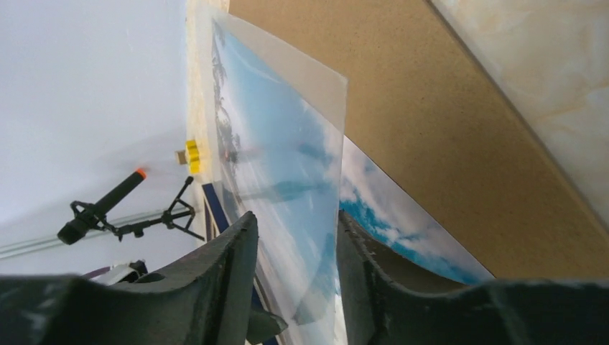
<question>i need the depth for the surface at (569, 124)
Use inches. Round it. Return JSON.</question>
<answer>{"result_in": 3}</answer>
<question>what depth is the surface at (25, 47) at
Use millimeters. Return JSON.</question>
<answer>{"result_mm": 467}</answer>
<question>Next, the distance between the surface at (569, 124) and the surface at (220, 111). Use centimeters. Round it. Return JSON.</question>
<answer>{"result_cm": 36}</answer>
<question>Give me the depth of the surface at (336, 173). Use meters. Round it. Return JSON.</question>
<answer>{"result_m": 0.18}</answer>
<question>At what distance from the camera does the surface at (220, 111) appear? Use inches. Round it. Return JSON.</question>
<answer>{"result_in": 15}</answer>
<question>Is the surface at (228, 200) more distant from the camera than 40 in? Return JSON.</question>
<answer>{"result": false}</answer>
